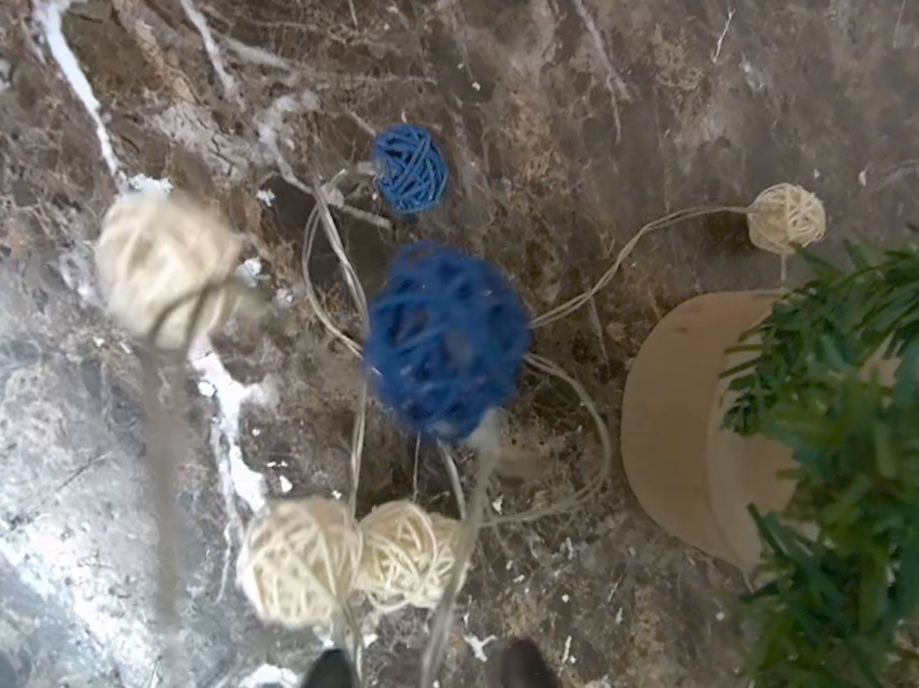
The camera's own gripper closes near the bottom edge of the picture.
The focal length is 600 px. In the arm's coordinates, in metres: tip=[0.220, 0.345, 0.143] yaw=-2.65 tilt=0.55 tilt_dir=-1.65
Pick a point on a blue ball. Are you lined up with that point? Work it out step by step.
Blue ball: at (407, 157)
Spot straight below the gripper: (429, 678)
Error right in the picture ~ 0.033 m (measured parallel to the ground, though from here the point appears left of the landing spot)
Error up in the picture ~ 0.112 m
Picture right, in the arm's axes = (cos(yaw), sin(yaw)) = (cos(-2.65), sin(-2.65)) = (-0.882, -0.472)
Picture up, in the arm's axes = (-sin(yaw), cos(yaw)) = (0.472, -0.882)
Move = error right * picture right + error up * picture up = 0.033 * (-0.882, -0.472) + 0.112 * (0.472, -0.882) = (0.024, -0.114) m
Goal = tip + move = (0.220, 0.345) + (0.024, -0.114) = (0.244, 0.231) m
Distance to move = sqrt(0.024**2 + (-0.114)**2) = 0.116 m
Lined up (within 0.02 m)? 0.116 >= 0.02, so no
